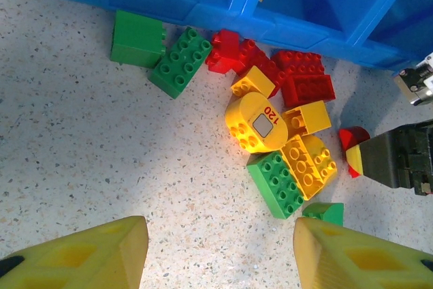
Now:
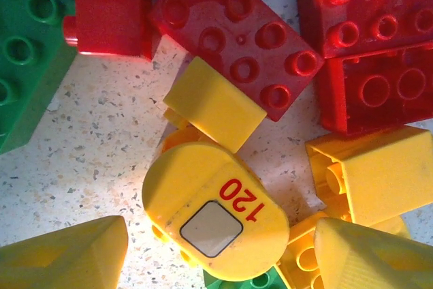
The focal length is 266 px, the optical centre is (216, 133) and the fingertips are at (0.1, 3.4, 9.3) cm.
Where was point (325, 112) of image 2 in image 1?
[287, 98]
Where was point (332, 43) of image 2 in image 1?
[288, 71]
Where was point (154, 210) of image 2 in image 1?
[243, 115]
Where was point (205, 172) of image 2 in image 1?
[259, 102]
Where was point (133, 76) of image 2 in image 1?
[217, 78]
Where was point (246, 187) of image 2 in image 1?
[272, 110]
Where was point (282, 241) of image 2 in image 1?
[286, 134]
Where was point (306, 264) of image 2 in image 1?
[293, 155]
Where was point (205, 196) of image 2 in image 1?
[259, 111]
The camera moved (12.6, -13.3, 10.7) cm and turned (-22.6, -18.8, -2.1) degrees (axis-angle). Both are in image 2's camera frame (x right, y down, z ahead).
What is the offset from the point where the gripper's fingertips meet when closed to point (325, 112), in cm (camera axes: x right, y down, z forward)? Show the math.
Same point in image 1: (287, 98)
Lens distortion: small
With the camera's turn undone = (287, 98) rotated by (22.6, 18.8, 2.1) degrees = (421, -35)
Disparity in y = -35 - 112 = -147 px
Pixels from centre = -35 - 133 = -168 px
Depth = (focal length · move down - pixels from centre · move ahead) / disparity = (266 · (-13.3) - (-168) · 10.7) / (-147) = (-3537.8 - (-1797.6)) / (-147) = -1740.2 / (-147) = 11.8 cm
Right of the camera = (x - centre x) · depth / focal length = (325 - 216) · 11.8 / 266 = 4.8 cm
Down from the camera = (y - centre y) · depth / focal length = (112 - 133) · 11.8 / 266 = -0.9 cm
Offset = (right, down, depth) - fingertips = (4.8, -0.9, 11.8) - (0.1, 3.4, 9.3) = (4.7, -4.3, 2.5) cm
Would the fingertips close on that exact spot? no
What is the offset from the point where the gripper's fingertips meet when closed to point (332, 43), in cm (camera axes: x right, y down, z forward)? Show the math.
Same point in image 1: (288, 71)
Lens distortion: small
With the camera's turn undone = (288, 71) rotated by (22.6, 18.8, 2.1) degrees = (433, -80)
Disparity in y = -80 - 43 = -123 px
Pixels from centre = -80 - 133 = -213 px
Depth = (focal length · move down - pixels from centre · move ahead) / disparity = (266 · (-13.3) - (-213) · 10.7) / (-123) = (-3537.8 - (-2279.1)) / (-123) = -1258.7 / (-123) = 10.2 cm
Right of the camera = (x - centre x) · depth / focal length = (332 - 216) · 10.2 / 266 = 4.4 cm
Down from the camera = (y - centre y) · depth / focal length = (43 - 133) · 10.2 / 266 = -3.5 cm
Offset = (right, down, depth) - fingertips = (4.4, -3.5, 10.2) - (0.1, 3.4, 9.3) = (4.3, -6.9, 0.9) cm
Would the fingertips close on that exact spot? no
